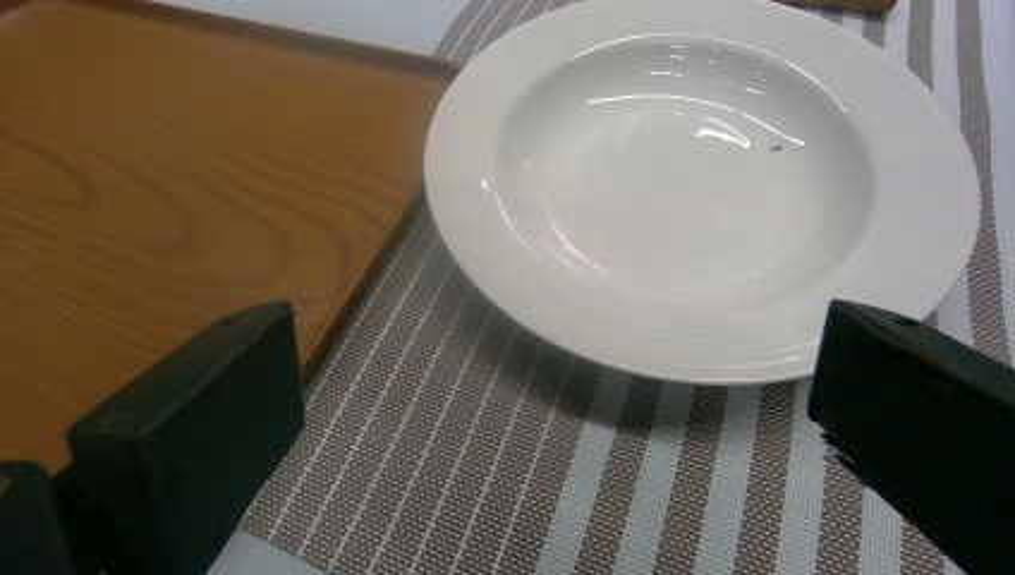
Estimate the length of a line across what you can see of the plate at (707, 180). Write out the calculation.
Real size ~ 20.5 cm
Edge pixels: (427, 192), (977, 192)
Apparent size = 977 - 427 = 550 px
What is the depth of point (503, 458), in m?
0.184
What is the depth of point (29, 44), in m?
0.347
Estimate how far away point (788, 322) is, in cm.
17.4
